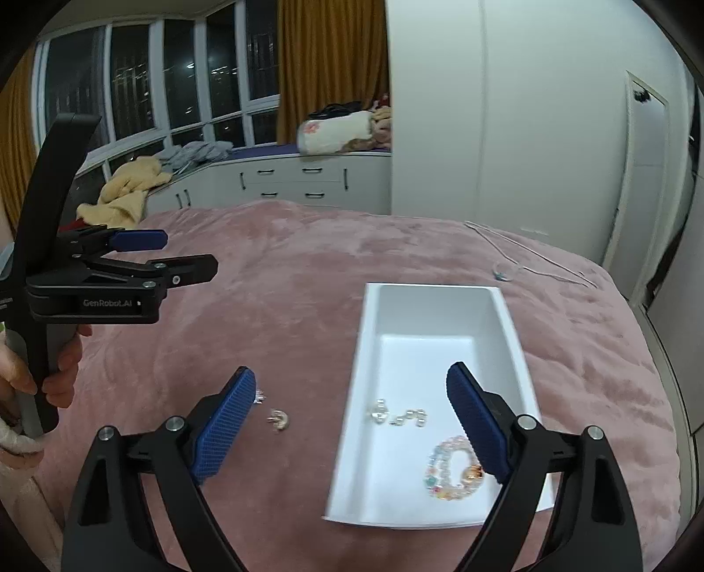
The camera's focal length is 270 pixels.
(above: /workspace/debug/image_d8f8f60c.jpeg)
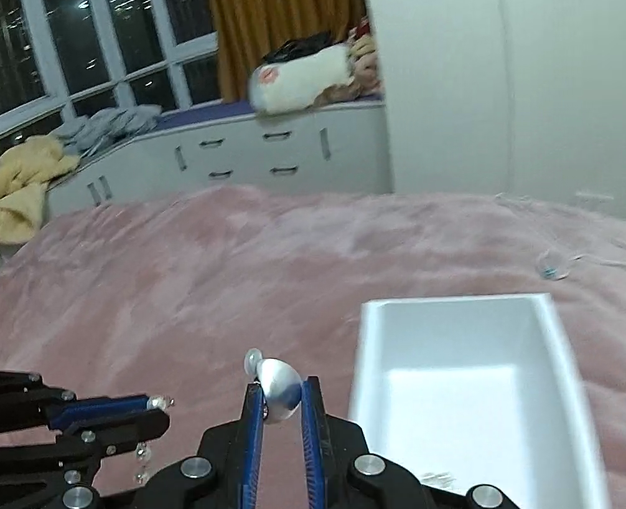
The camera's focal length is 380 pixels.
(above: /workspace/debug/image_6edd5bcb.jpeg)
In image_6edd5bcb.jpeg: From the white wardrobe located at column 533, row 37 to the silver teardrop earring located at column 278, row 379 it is 121.1 cm.
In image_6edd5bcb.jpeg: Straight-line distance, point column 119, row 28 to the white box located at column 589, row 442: 316.4 cm.
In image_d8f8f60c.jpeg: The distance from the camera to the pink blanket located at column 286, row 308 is 45.1 cm.
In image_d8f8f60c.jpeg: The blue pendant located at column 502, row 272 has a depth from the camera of 49.3 cm.
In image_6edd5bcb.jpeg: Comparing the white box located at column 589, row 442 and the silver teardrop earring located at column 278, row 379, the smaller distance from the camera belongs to the silver teardrop earring.
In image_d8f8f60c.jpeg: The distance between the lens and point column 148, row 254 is 65.7 cm.
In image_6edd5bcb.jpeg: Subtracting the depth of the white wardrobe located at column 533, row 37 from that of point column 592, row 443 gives -66.6 cm.
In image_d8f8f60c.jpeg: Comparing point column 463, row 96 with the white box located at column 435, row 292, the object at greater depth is point column 463, row 96.
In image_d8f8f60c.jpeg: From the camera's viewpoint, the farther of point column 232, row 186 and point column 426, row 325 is point column 232, row 186.
